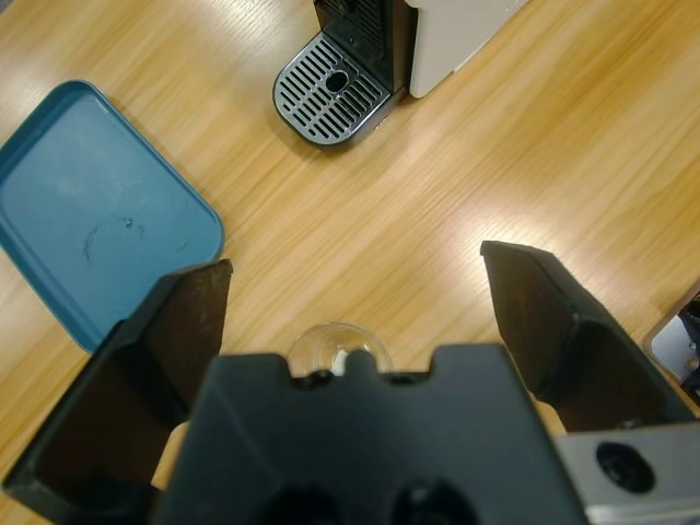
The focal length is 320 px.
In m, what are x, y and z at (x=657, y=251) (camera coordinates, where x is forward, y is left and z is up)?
(0.262, -0.246, 0.027)

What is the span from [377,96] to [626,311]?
265 mm

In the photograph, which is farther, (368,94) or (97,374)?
(368,94)

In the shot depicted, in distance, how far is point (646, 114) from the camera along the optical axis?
0.269m

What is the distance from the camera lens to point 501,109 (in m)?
0.278

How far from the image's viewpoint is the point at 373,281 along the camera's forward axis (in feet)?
0.910

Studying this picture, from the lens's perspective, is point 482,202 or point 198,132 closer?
point 482,202

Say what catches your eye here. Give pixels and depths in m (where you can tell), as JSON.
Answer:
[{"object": "clear glass", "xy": [339, 348]}, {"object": "round metal drip grid", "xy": [333, 88], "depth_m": 0.264}, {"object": "blue tray", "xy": [88, 219], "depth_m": 0.298}]

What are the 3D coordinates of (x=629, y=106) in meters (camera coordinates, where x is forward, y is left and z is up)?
(0.270, -0.231, 0.151)

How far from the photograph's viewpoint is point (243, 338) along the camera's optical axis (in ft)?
0.925

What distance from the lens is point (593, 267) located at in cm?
26.5

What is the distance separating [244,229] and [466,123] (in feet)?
0.703

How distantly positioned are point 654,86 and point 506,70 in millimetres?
128

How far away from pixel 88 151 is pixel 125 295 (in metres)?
0.143

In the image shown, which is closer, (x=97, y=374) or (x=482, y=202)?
(x=97, y=374)

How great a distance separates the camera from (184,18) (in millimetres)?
303

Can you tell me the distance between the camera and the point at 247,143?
0.958 feet

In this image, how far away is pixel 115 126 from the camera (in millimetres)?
301
